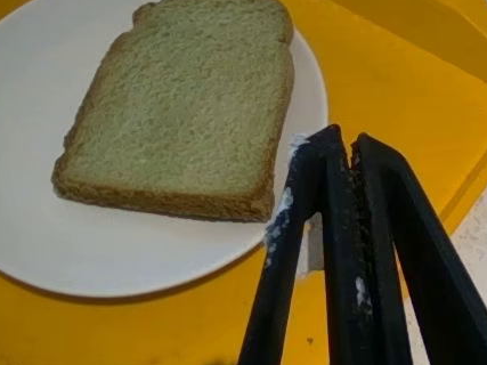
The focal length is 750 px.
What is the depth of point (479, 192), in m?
0.362
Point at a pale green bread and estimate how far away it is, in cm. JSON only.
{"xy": [169, 154], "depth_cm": 35.1}
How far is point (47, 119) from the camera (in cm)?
38.8
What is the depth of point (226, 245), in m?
0.344
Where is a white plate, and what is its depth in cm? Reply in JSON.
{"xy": [78, 249], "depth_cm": 34.7}
